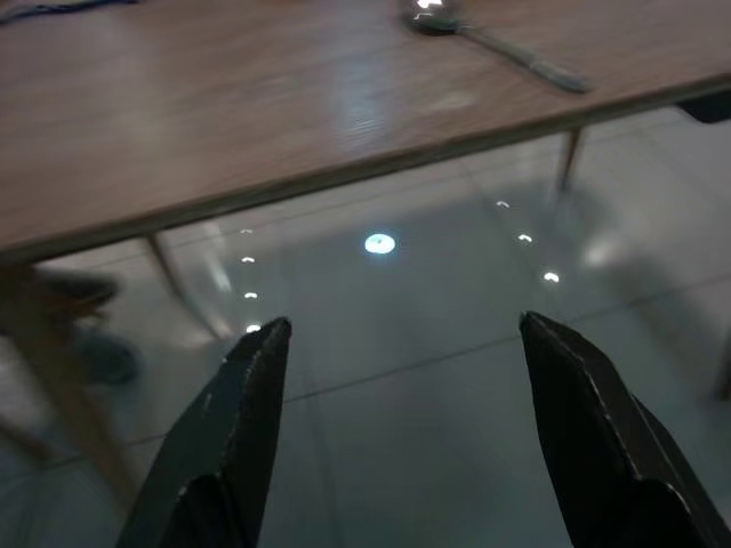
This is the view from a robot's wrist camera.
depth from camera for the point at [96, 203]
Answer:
0.339 m.
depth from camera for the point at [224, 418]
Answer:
0.074 m.
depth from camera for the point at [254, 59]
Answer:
0.453 m.
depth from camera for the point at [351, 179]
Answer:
0.357 m.
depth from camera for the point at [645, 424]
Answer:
0.073 m.
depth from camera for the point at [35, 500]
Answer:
0.836 m.
